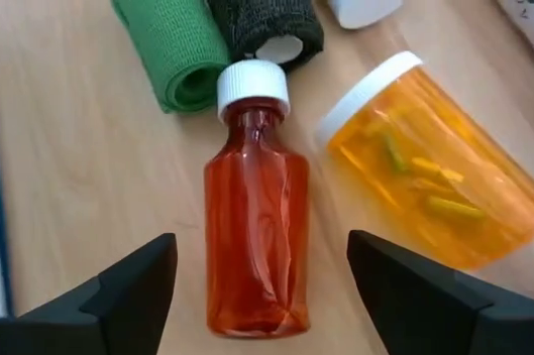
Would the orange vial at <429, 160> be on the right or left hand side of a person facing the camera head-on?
Left.
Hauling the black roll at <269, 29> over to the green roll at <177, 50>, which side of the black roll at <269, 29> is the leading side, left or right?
Left.
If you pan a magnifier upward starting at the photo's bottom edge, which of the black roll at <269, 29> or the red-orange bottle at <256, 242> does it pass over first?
The red-orange bottle.
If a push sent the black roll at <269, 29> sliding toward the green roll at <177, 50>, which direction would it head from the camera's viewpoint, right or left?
Left.
